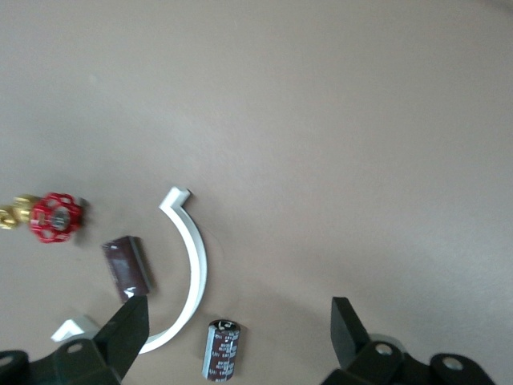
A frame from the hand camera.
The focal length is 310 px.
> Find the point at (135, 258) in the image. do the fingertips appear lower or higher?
lower
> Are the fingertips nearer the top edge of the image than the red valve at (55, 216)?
no
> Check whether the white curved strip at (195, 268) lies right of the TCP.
no
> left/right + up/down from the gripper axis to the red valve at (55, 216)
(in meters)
left: 0.188 meters, up: 0.030 meters
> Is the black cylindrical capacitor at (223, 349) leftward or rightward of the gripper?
left
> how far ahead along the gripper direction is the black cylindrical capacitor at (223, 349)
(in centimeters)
about 11.7 centimeters
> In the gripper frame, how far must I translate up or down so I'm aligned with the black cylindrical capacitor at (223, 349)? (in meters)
down: 0.091 meters
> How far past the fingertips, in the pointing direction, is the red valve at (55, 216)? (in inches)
about 5.5 inches
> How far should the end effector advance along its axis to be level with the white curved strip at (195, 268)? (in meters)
about 0.126 meters
